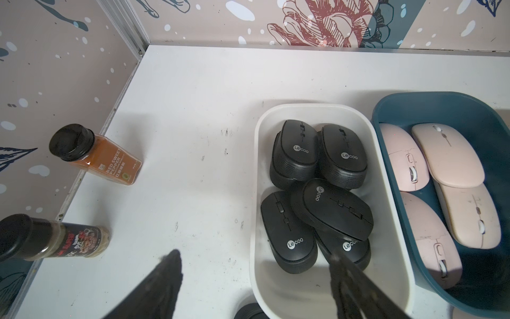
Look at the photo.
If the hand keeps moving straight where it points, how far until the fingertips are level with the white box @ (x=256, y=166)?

5.4 inches or so.

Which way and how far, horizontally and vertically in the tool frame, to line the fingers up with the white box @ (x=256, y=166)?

Move 0.2 inches right and 1.0 inches down.

